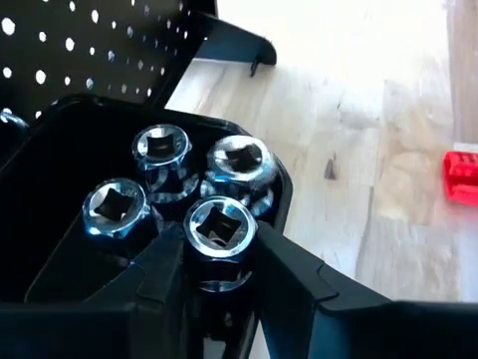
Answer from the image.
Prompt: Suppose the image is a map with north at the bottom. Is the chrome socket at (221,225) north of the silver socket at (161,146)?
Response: Yes.

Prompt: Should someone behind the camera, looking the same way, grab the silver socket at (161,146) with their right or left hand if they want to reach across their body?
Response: Right.

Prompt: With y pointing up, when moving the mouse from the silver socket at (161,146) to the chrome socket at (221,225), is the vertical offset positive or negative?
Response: Negative.

